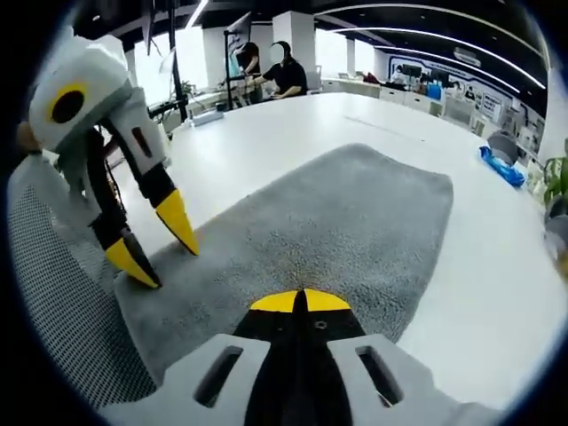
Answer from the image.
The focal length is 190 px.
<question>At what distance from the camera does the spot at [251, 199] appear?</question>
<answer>roughly 207 mm</answer>
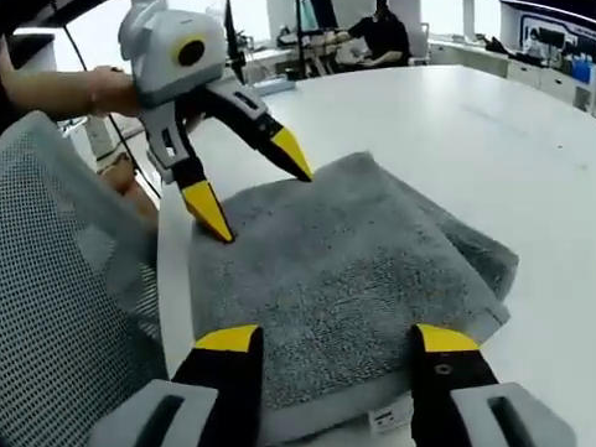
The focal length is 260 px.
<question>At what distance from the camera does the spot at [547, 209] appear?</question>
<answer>roughly 176 mm</answer>
